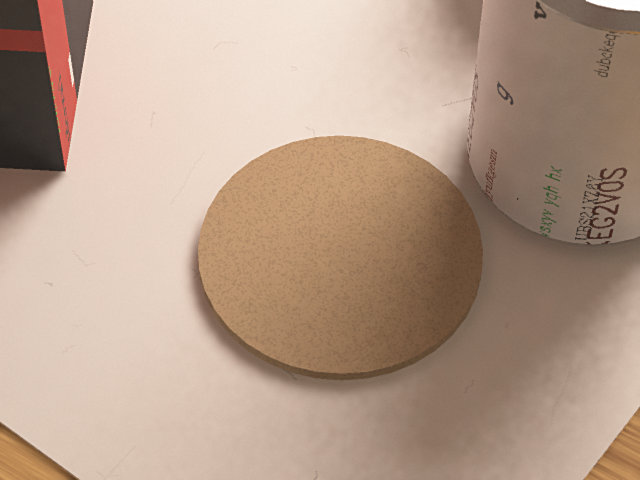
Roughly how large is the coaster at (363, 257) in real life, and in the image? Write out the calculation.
Real span: about 8.7 cm
Opposite edges: (198, 257), (482, 257)
Span in pixels = 482 - 198 = 284 px
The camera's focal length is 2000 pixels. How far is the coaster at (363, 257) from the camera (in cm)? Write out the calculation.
Distance = focal length * real span / span in pixels = 2000 * 8.7 / 284 = 61.3 cm
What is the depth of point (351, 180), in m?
0.625
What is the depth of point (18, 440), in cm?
58.0
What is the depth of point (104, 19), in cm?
66.6
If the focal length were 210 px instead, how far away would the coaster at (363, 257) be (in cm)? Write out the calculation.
Distance = focal length * real span / span in pixels = 210 * 8.7 / 284 = 6.4 cm
